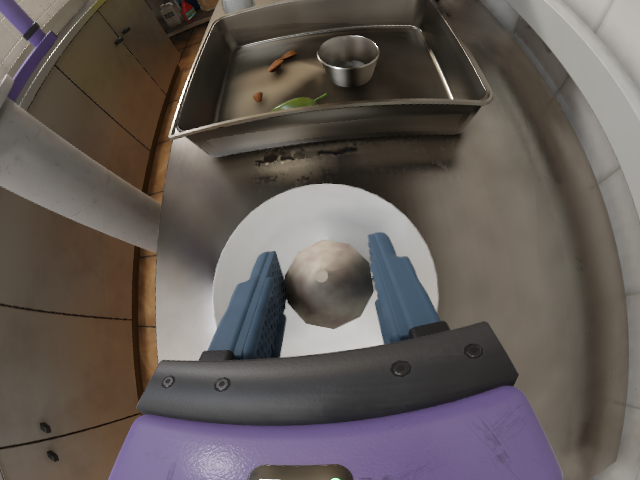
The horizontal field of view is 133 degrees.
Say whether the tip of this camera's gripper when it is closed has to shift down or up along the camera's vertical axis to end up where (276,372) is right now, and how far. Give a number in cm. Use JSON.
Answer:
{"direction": "down", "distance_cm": 1.9}

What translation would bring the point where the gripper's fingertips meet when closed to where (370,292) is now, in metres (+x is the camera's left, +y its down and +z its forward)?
(-0.023, 0.014, -0.010)

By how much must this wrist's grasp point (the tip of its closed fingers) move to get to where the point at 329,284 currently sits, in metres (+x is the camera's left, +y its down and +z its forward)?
(-0.001, 0.006, -0.030)

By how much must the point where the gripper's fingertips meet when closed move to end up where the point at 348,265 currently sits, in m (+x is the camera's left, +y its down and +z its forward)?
(-0.011, -0.001, -0.017)

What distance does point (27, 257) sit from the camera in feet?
1.651

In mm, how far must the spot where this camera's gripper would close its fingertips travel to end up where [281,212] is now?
95

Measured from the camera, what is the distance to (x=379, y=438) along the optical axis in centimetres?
4.1

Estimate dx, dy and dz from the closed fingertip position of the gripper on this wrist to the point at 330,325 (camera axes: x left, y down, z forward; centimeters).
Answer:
(-0.2, 3.1, -1.3)

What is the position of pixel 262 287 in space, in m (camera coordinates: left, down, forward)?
(0.025, 0.021, 0.117)

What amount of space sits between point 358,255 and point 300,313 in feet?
0.145

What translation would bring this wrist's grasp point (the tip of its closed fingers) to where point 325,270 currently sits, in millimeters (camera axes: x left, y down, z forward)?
(1, 0, -30)

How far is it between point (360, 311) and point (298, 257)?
0.146 ft

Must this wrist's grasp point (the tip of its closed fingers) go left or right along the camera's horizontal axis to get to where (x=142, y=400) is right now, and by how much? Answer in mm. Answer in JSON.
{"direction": "left", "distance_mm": 51}

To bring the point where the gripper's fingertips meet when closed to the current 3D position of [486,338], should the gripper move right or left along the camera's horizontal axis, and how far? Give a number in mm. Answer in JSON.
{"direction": "right", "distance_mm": 37}

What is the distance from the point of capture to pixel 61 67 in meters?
0.562

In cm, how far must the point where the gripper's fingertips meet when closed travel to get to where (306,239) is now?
9.5

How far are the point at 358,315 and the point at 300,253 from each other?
46 mm

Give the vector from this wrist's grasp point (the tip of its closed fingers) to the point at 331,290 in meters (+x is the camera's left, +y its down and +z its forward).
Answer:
(-0.002, 0.010, -0.027)

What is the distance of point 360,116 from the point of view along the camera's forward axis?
0.840 ft

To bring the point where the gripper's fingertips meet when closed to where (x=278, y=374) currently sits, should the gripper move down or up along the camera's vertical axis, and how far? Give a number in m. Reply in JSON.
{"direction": "down", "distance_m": 0.019}
